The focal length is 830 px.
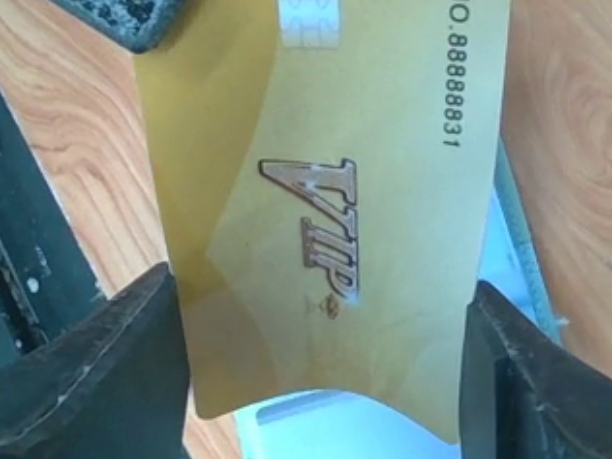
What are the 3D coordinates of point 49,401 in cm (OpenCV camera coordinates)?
(-2.7, 1.8, 9.1)

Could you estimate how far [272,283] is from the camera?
5.36 inches

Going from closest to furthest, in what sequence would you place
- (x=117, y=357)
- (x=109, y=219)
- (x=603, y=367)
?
(x=117, y=357) < (x=603, y=367) < (x=109, y=219)

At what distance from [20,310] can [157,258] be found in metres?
0.059

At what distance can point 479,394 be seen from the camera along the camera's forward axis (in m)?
0.127

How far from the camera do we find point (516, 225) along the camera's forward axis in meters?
0.242

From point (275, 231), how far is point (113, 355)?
0.116 feet

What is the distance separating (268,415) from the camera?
0.255 metres

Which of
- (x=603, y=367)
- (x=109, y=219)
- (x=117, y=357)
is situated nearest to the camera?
(x=117, y=357)

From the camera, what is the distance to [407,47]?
0.377 ft

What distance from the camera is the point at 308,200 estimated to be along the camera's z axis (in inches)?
5.03

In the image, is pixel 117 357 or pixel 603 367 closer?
pixel 117 357

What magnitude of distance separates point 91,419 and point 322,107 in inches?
2.08

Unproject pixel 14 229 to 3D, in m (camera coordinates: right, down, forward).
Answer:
(-0.105, 0.000, 0.308)

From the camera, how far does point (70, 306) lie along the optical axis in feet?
0.979

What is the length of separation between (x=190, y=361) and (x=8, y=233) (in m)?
0.186

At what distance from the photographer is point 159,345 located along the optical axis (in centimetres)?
12.7

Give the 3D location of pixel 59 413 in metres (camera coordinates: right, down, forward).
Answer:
(-0.025, 0.019, 0.088)

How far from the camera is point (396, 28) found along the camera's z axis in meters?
0.114

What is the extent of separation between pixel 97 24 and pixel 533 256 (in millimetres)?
168

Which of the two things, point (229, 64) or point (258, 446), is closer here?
point (229, 64)

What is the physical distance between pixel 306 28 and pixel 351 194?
0.026 meters

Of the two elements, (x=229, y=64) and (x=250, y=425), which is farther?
(x=250, y=425)
